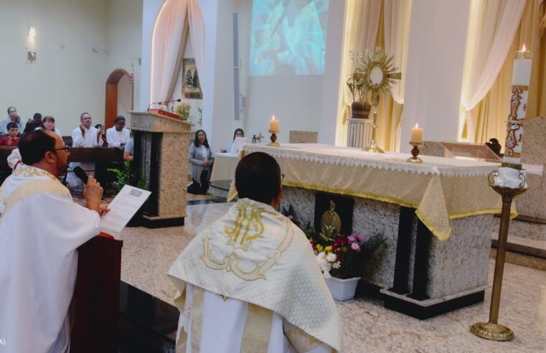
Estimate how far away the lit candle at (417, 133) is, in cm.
418.8
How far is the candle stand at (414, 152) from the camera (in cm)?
434.0
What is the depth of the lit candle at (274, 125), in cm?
525.8
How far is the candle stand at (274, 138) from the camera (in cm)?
549.6
